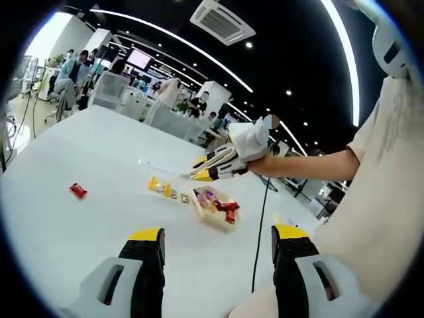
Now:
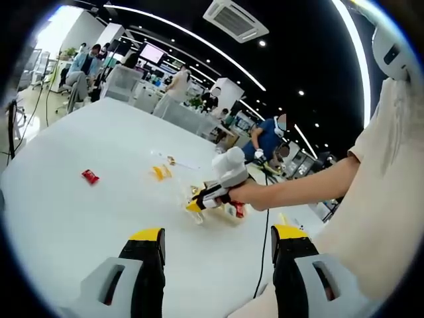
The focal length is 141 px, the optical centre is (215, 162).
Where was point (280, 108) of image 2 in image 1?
[268, 109]
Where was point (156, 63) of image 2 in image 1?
[143, 68]
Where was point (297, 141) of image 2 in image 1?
[286, 140]
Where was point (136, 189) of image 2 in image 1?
[126, 201]
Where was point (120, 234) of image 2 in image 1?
[113, 247]
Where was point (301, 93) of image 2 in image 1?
[289, 92]
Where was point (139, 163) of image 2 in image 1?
[128, 173]
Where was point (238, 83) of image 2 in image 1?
[225, 85]
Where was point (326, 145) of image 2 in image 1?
[315, 143]
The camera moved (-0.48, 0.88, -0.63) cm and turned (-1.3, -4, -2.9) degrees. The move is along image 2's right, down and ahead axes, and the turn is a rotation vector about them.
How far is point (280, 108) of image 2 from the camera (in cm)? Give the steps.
In image 1: (268, 109)
Lens distortion: too large to triangulate
Depth ~ 471.8 cm
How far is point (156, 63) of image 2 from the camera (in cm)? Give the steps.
In image 1: (143, 68)
Lens distortion: too large to triangulate
Depth ~ 206.9 cm
